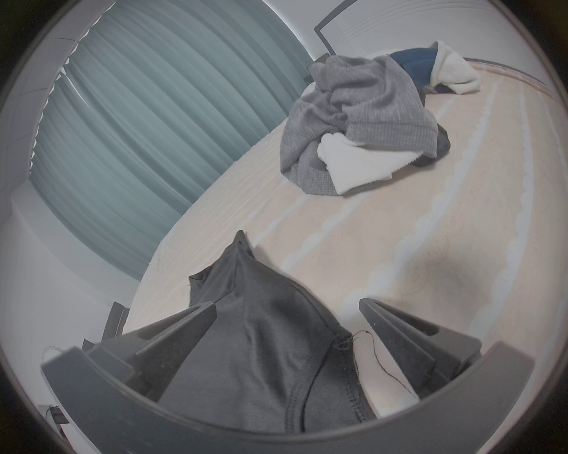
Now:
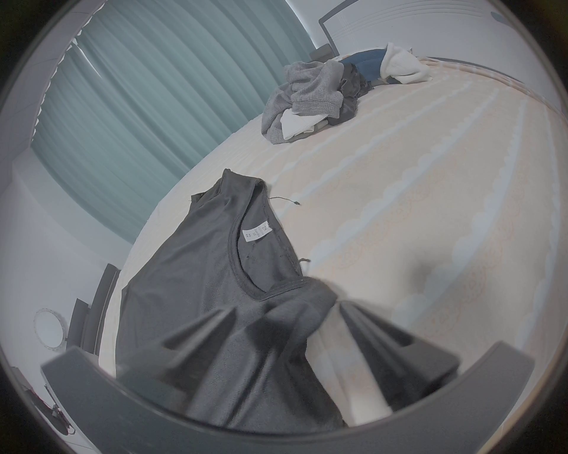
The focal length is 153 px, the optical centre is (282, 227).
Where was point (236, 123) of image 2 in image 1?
[239, 151]
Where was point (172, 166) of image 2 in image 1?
[172, 200]
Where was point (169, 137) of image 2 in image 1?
[167, 170]
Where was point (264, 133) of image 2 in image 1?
[286, 171]
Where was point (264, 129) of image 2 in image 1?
[285, 166]
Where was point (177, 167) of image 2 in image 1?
[178, 201]
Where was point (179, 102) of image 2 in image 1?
[174, 131]
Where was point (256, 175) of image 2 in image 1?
[296, 277]
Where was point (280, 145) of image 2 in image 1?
[325, 198]
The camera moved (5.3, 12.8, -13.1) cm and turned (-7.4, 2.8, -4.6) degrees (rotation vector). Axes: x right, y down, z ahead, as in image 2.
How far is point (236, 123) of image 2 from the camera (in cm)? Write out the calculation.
Match in image 1: (239, 151)
Lens distortion: too large to triangulate
Depth by eye ≈ 120.6 cm
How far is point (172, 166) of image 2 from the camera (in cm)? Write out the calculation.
Match in image 1: (172, 200)
Lens distortion: too large to triangulate
Depth by eye ≈ 128.6 cm
